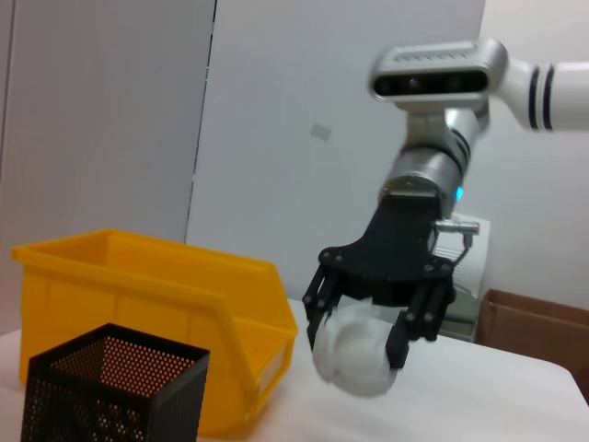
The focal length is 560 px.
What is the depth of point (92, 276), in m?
0.442
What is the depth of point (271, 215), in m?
0.909
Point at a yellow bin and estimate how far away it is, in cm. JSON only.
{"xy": [222, 303], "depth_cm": 41.6}
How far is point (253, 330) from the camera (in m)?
0.546
